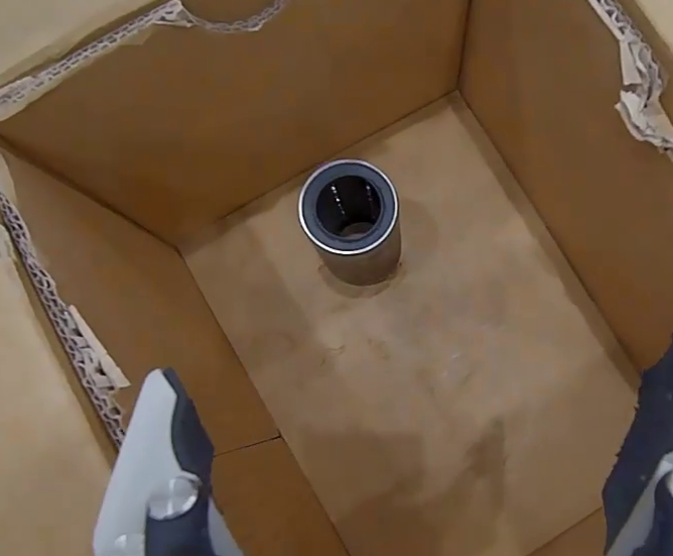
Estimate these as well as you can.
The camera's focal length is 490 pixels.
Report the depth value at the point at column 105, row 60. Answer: Around 20.3 cm.
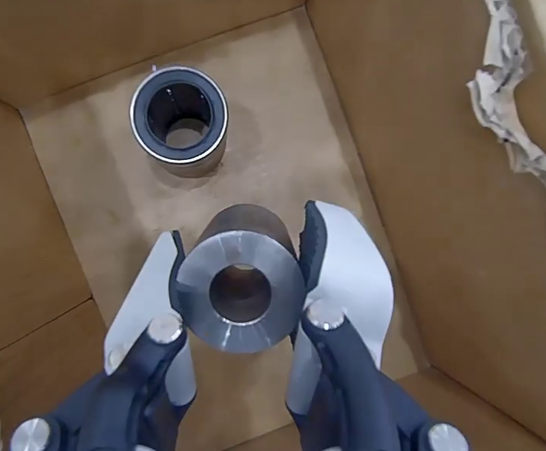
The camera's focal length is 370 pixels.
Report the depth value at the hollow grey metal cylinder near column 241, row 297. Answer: Around 10.3 cm.
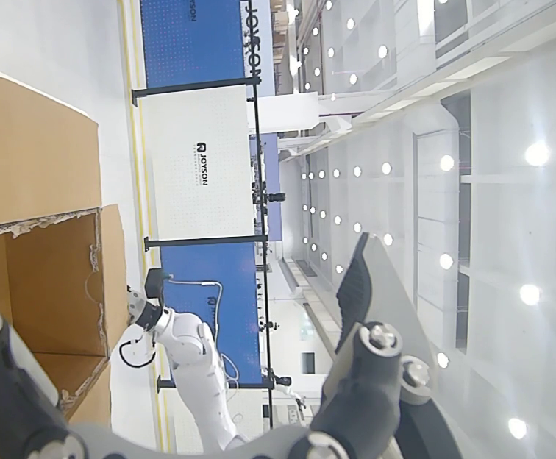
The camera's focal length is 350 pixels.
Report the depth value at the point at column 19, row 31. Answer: Around 133.7 cm.
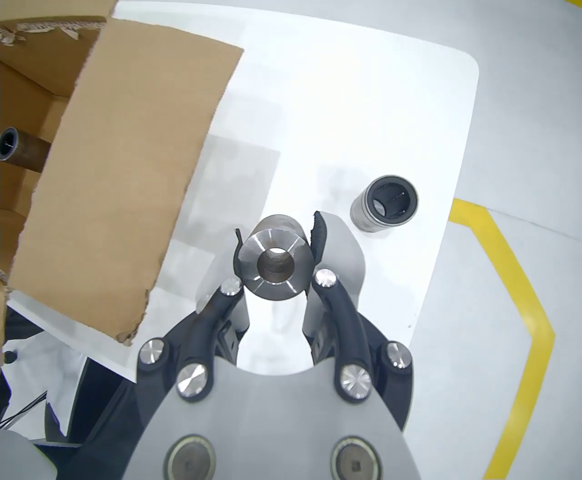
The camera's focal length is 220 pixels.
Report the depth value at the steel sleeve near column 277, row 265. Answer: Around 10.2 cm.
